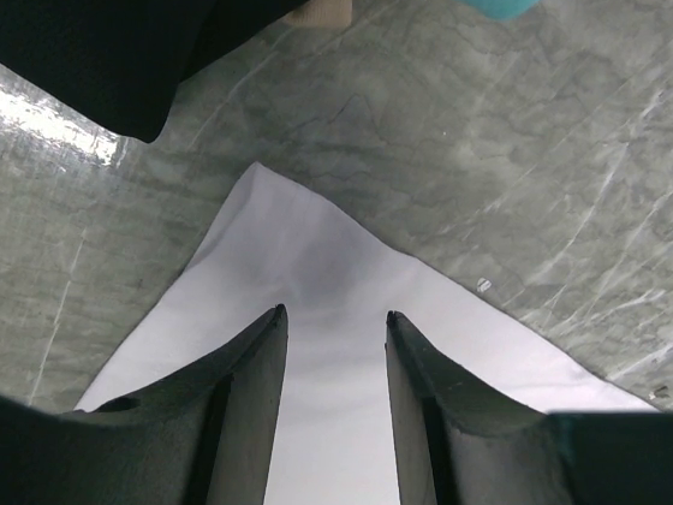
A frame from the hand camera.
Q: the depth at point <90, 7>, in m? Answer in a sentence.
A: The depth of point <90, 7> is 0.083 m.
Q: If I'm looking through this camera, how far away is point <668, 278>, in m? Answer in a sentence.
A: The distance from the camera to point <668, 278> is 0.220 m.
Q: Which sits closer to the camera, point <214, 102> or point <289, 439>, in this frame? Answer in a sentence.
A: Between point <214, 102> and point <289, 439>, the one that comes first in depth is point <214, 102>.
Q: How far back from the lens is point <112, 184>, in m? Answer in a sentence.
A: Looking through the camera, point <112, 184> is about 0.132 m away.
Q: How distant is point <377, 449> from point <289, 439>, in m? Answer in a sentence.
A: In the real scene, point <289, 439> and point <377, 449> are separated by 0.049 m, point to point.
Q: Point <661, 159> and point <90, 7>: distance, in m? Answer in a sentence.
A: Measured in 3D, the distance from point <661, 159> to point <90, 7> is 0.195 m.
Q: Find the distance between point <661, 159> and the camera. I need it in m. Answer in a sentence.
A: The range from the camera to point <661, 159> is 0.179 m.
